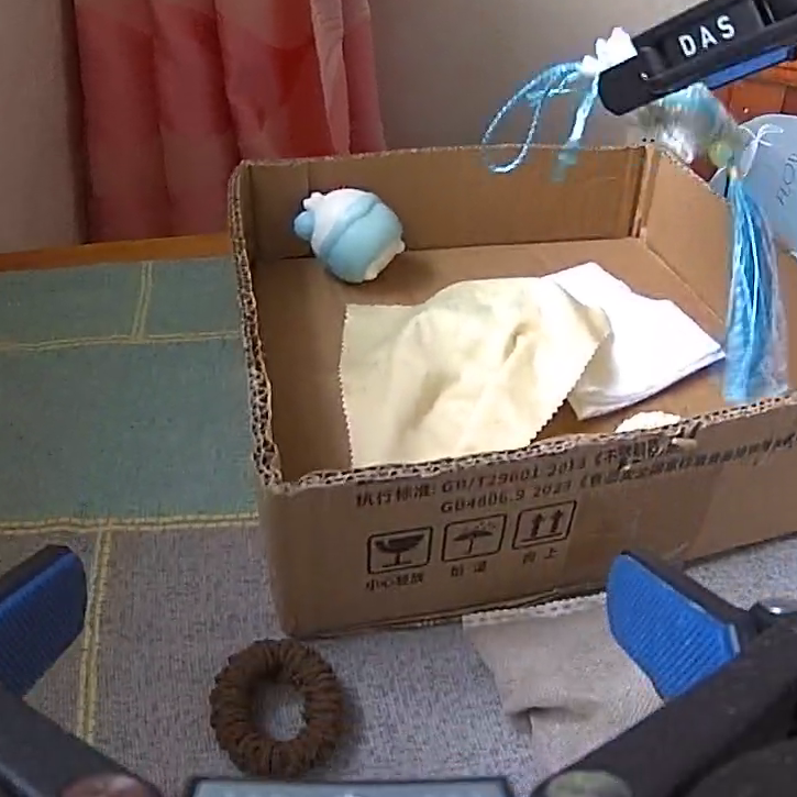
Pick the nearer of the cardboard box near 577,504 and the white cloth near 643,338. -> the cardboard box
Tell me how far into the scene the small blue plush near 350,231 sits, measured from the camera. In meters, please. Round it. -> 0.41 meters
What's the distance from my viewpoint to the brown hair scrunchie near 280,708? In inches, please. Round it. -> 10 inches
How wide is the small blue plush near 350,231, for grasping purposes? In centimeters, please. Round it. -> 5 centimeters
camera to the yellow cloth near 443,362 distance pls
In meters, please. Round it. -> 0.36 meters
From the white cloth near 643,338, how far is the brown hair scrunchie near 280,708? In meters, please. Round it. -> 0.24 meters
